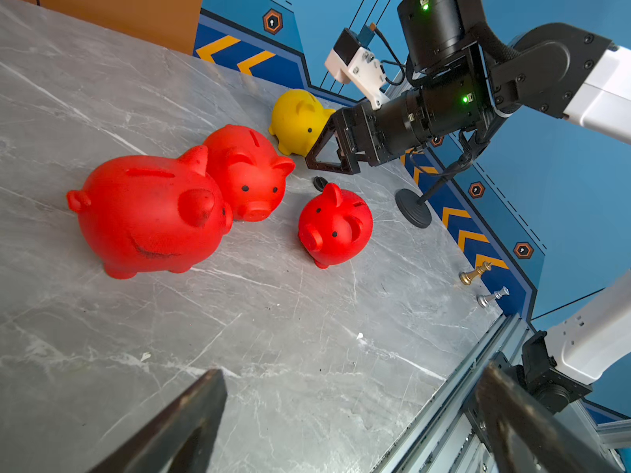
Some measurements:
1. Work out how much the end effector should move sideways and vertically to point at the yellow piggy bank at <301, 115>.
Left: 9 centimeters, then up: 5 centimeters.
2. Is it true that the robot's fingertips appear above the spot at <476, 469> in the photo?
Yes.
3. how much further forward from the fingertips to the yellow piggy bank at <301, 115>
44 centimeters.
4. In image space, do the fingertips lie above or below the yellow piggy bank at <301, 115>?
Below.
